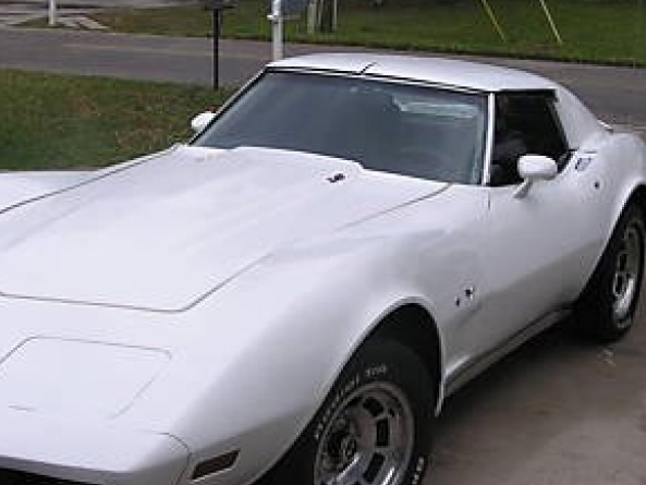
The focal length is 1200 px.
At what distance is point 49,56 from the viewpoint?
1773 cm

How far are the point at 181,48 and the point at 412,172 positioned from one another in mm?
15681

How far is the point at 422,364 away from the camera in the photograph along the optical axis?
3.86m

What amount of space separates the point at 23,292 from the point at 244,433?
839mm

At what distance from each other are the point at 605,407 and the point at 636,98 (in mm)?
10868

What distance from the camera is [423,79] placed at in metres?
4.99

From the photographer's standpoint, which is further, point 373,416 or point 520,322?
point 520,322

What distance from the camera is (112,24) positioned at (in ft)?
81.2

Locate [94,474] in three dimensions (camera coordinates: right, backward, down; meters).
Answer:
(-0.55, -2.88, 0.56)

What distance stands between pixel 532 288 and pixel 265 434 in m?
1.89

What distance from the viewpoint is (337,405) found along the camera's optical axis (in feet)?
11.3

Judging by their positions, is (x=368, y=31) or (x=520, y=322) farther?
(x=368, y=31)

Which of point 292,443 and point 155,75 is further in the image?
point 155,75

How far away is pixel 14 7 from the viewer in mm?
29314

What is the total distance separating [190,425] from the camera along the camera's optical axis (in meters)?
2.97

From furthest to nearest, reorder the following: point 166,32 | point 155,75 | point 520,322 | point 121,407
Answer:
point 166,32
point 155,75
point 520,322
point 121,407

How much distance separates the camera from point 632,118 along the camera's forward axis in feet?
44.6

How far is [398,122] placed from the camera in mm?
4820

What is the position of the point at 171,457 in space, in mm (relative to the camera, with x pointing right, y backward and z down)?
(-372, -2928, 527)

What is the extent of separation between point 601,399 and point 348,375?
6.79 feet

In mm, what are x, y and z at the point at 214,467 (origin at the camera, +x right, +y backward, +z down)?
(-278, -3049, 573)

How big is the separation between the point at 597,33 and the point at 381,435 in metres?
21.7

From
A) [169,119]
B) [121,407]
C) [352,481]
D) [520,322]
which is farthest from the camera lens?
[169,119]
